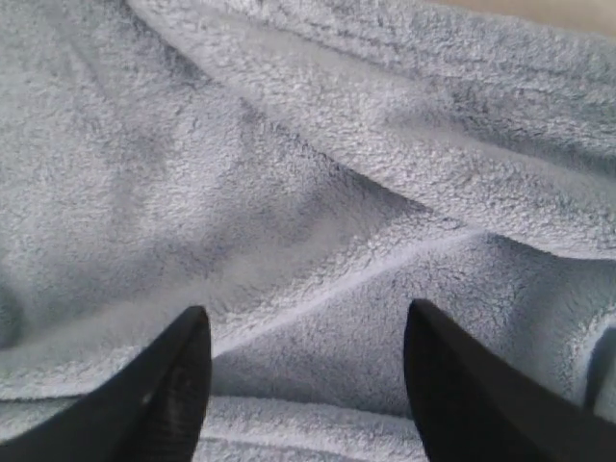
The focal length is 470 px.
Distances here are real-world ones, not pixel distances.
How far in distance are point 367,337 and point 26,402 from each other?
134 mm

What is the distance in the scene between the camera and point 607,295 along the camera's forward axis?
0.599 feet

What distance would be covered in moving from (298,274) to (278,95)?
67 millimetres

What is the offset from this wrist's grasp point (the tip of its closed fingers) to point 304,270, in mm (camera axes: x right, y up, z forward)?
(0, 9, 62)

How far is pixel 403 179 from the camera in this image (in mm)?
175

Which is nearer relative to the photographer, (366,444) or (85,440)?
(85,440)

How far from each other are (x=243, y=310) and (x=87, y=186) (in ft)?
0.238

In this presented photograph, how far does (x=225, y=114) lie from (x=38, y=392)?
12.8cm

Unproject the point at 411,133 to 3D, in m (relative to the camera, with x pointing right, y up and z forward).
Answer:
(0.038, 0.028, 0.172)

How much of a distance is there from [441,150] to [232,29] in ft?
0.275

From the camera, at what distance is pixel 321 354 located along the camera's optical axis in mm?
189

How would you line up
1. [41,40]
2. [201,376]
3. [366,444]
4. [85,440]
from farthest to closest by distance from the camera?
[366,444] → [41,40] → [201,376] → [85,440]

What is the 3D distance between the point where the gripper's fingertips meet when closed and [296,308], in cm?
6.5

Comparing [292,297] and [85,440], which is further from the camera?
[292,297]

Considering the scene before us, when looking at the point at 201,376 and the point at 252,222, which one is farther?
the point at 252,222

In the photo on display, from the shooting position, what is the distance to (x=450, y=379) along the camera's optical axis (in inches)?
3.42

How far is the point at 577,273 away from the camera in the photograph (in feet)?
0.595

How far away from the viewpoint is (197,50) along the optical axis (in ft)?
0.480

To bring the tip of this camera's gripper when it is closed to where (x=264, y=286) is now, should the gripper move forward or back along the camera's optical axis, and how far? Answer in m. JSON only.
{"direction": "forward", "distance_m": 0.063}

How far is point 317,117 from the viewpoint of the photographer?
0.560 feet

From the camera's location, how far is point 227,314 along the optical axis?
0.186 m

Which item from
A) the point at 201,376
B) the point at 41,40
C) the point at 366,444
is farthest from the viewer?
the point at 366,444

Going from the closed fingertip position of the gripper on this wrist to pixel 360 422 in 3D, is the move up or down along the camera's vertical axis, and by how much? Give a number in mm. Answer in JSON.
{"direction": "down", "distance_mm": 53}

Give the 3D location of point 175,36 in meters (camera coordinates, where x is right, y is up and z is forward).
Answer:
(-0.039, 0.053, 0.143)

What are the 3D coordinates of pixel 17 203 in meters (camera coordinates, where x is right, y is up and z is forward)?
(-0.099, 0.003, 0.165)

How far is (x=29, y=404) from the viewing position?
0.600 feet
